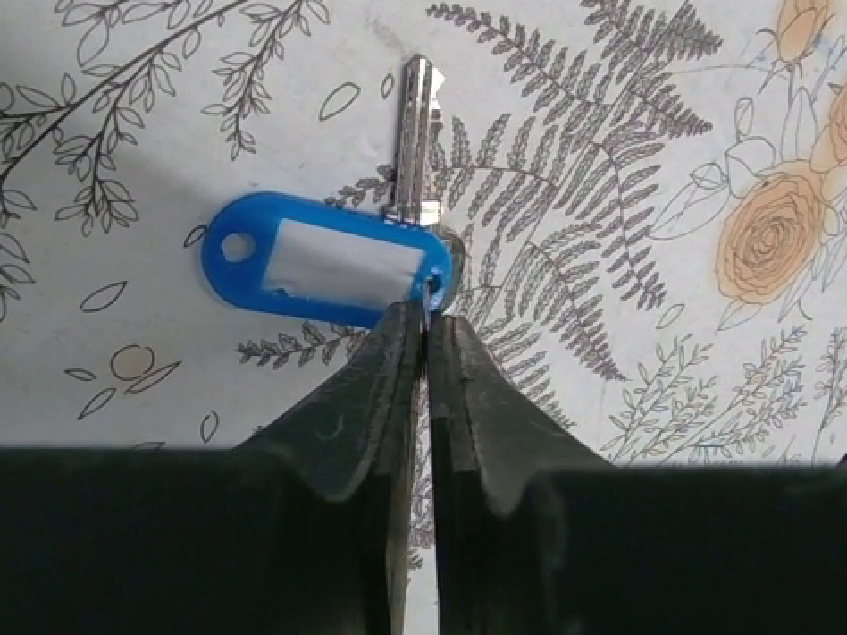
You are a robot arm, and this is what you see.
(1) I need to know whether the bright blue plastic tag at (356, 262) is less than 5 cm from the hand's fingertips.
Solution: yes
